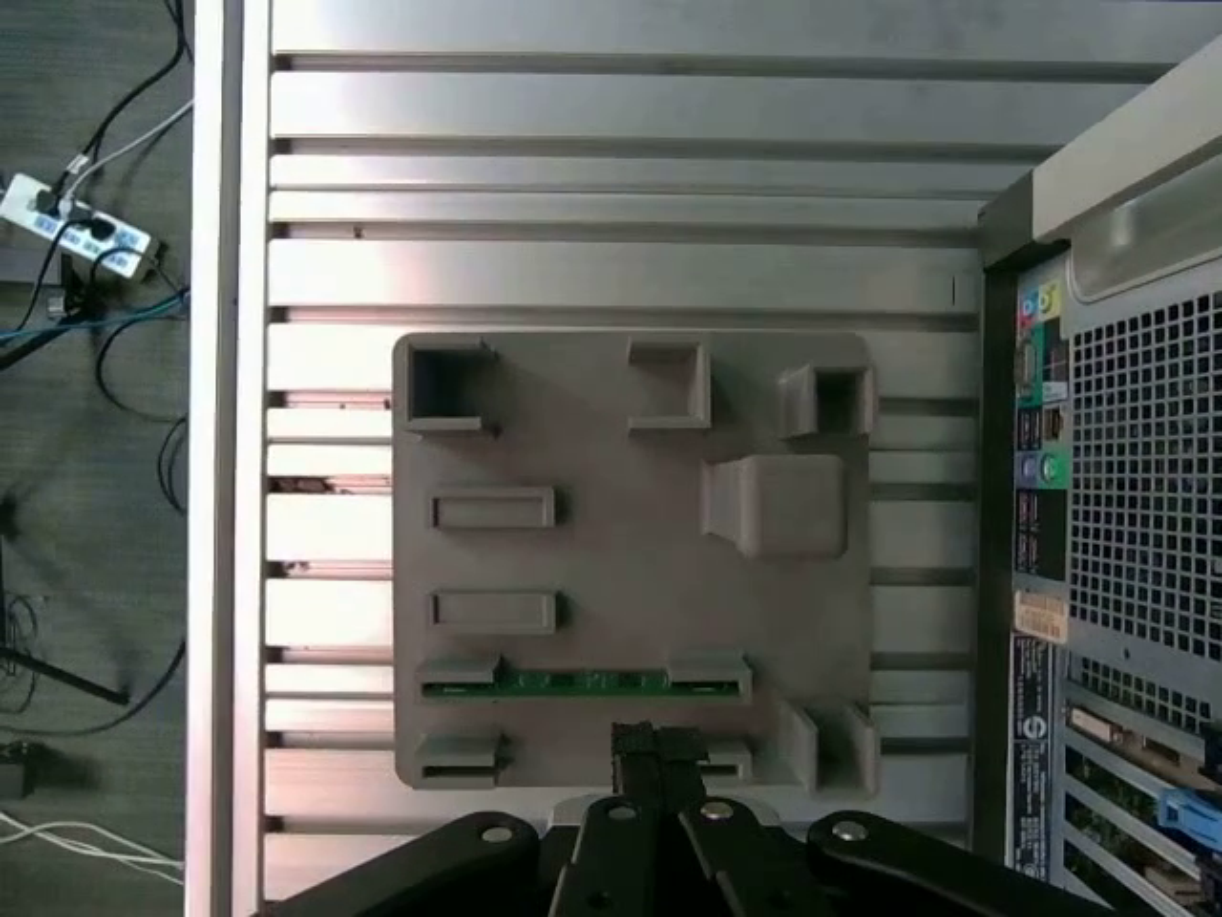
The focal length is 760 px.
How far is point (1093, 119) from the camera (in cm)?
35.0
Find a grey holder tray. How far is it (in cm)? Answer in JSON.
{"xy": [634, 535], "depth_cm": 34.3}
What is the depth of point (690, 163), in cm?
35.1
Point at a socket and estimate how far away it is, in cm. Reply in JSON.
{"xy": [121, 266], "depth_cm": 115.1}
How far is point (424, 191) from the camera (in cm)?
35.2
